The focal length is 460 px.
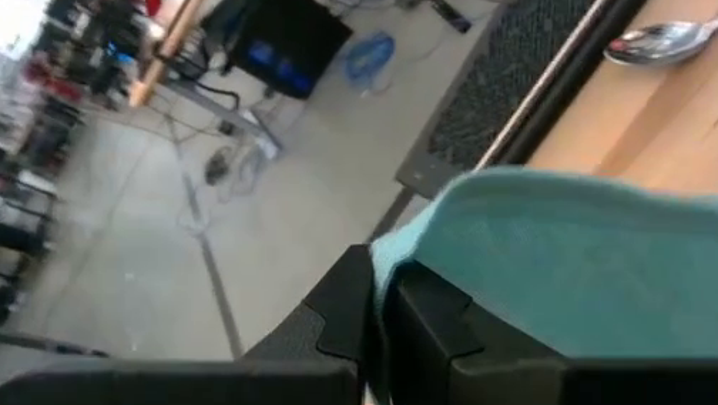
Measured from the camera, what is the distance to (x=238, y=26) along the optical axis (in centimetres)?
219.8

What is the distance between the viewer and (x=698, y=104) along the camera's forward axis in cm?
30.8

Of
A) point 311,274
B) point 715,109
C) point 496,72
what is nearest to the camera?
point 715,109

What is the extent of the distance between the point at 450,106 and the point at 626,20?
1.437 ft

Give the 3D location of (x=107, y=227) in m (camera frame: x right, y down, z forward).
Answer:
(-2.523, 0.250, 4.471)

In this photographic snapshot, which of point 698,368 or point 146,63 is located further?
point 146,63

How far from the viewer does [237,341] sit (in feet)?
6.83

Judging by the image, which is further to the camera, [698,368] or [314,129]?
[314,129]

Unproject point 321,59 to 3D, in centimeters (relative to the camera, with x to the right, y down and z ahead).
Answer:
(-20.1, -75.0, 238.1)

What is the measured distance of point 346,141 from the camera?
80.80 inches

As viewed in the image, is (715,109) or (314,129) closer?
(715,109)

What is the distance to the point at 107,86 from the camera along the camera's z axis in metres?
2.28

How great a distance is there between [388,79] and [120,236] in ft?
10.43

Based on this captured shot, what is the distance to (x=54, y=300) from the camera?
4.89 meters

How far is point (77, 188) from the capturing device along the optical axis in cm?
570.0

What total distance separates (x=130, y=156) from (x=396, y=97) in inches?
158.87

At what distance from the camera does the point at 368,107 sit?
202.4cm

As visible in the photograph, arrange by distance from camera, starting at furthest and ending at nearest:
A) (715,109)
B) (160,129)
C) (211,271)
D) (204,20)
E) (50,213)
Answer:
1. (50,213)
2. (160,129)
3. (211,271)
4. (204,20)
5. (715,109)

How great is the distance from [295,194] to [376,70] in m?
0.69

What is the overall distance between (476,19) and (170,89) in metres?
1.51

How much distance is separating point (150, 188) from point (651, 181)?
164.89 inches

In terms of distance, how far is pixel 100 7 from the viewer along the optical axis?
7.172 feet

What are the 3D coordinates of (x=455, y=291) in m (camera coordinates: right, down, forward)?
(0.016, 0.015, 0.080)
